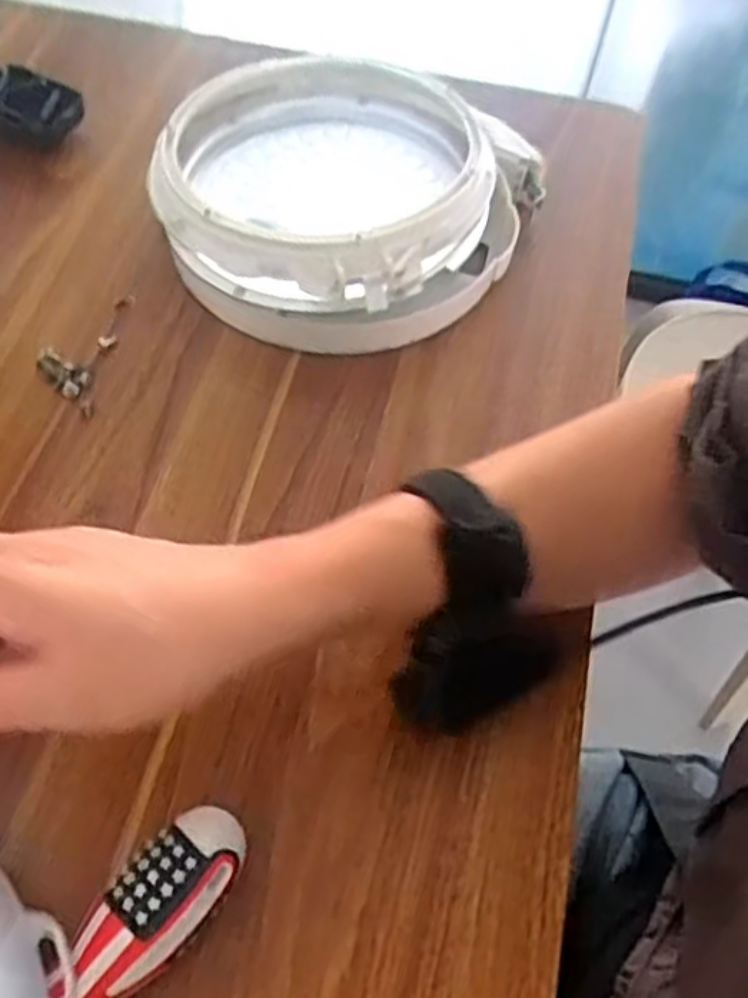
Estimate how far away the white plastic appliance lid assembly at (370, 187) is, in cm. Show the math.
Endpoints: (147, 192), (545, 192)
Physical size ≈ 24.1 cm
Size in the image = 545 - 147 = 398 px
Focal length ≈ 900 px
Depth = focal length * physical size / size in the image = 900 * 24.1 / 398 = 54.5 cm
